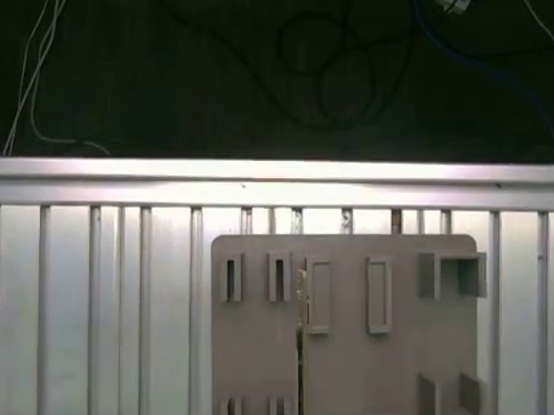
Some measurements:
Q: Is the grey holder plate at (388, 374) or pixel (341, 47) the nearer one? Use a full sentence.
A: In the comparison between the grey holder plate at (388, 374) and pixel (341, 47), the closer to the camera is the grey holder plate at (388, 374).
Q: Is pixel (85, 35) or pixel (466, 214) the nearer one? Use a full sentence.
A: In the comparison between pixel (85, 35) and pixel (466, 214), the closer to the camera is pixel (466, 214).
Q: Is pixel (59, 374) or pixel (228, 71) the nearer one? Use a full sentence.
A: In the comparison between pixel (59, 374) and pixel (228, 71), the closer to the camera is pixel (59, 374).
